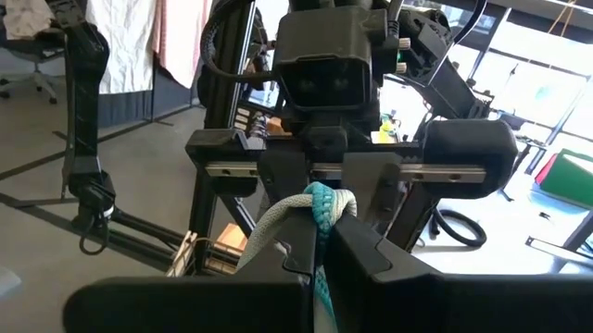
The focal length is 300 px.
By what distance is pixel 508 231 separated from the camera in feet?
10.292

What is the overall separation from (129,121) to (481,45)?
4566mm

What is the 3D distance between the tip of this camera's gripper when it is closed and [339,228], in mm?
27

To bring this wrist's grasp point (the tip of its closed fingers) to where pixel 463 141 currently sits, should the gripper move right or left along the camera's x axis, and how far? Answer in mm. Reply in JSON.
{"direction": "right", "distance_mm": 78}

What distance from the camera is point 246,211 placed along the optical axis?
1.793 feet

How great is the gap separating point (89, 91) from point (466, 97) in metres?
0.610

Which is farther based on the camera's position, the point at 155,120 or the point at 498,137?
the point at 155,120

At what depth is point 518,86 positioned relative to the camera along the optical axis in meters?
4.074

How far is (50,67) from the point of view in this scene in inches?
124.48

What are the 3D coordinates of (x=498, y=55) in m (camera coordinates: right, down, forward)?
(2.797, -1.484, 4.074)

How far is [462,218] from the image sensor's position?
3067 millimetres

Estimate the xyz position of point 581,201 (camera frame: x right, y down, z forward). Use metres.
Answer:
(3.483, 0.449, 3.613)

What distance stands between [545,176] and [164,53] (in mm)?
4773

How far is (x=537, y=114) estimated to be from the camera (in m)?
4.074

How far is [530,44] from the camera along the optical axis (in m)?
3.903

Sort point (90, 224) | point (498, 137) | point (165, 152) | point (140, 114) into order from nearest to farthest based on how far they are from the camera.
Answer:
point (498, 137) → point (90, 224) → point (165, 152) → point (140, 114)

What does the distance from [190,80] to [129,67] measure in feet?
2.715

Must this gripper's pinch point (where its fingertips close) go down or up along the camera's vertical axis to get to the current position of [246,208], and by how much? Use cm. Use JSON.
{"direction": "down", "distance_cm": 6.4}

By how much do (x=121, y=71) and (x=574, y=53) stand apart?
5.240 meters

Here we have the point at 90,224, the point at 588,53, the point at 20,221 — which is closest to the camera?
the point at 90,224

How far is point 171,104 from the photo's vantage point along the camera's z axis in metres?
3.597

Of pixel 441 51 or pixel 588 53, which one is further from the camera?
pixel 588 53

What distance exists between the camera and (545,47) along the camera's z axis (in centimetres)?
384.6

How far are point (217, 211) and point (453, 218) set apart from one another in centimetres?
301.6

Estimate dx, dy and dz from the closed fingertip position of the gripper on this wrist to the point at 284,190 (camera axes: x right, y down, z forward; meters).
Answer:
(-0.016, -0.004, 0.066)

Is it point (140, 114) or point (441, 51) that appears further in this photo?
point (140, 114)

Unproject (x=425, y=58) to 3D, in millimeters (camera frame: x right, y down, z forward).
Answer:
(109, -87, 248)
